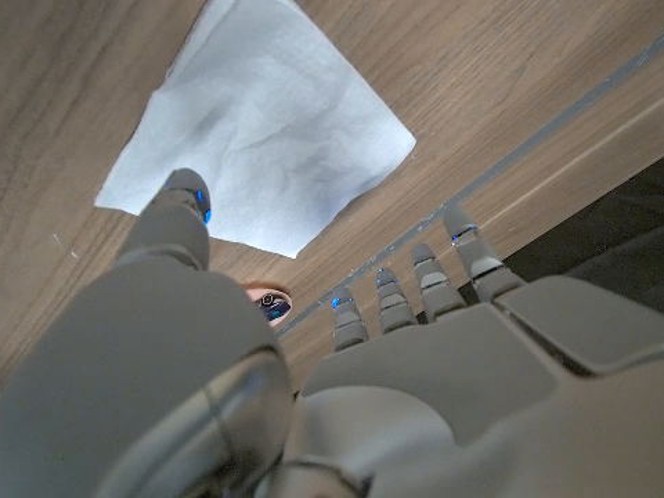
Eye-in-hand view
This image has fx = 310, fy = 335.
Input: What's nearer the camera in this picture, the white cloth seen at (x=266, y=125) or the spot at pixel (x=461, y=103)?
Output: the white cloth seen at (x=266, y=125)
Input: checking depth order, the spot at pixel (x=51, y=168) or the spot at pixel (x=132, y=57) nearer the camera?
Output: the spot at pixel (x=132, y=57)
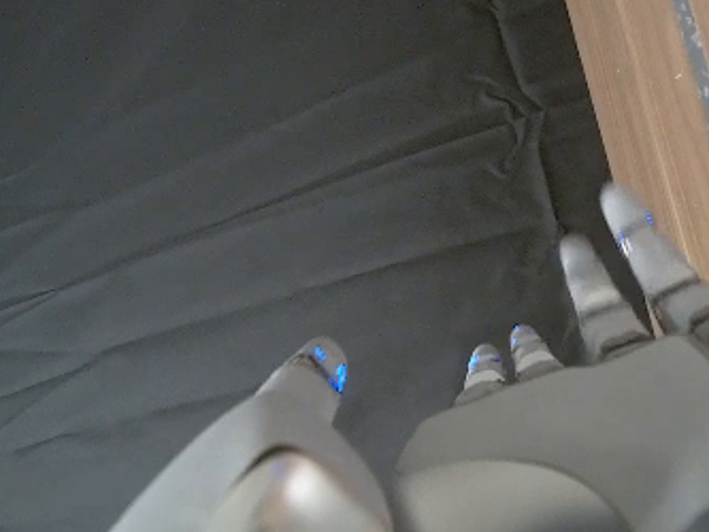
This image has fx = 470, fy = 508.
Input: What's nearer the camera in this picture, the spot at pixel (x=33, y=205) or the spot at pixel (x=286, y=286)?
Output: the spot at pixel (x=286, y=286)
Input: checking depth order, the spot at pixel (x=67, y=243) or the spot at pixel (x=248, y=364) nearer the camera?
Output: the spot at pixel (x=248, y=364)
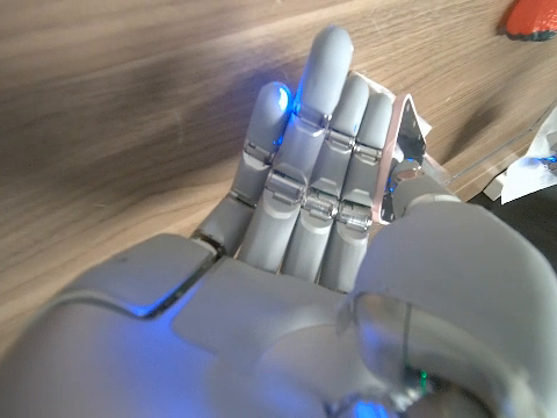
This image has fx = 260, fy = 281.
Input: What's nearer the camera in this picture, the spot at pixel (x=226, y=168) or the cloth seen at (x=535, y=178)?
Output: the spot at pixel (x=226, y=168)
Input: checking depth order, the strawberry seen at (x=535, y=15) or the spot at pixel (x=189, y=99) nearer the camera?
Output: the spot at pixel (x=189, y=99)
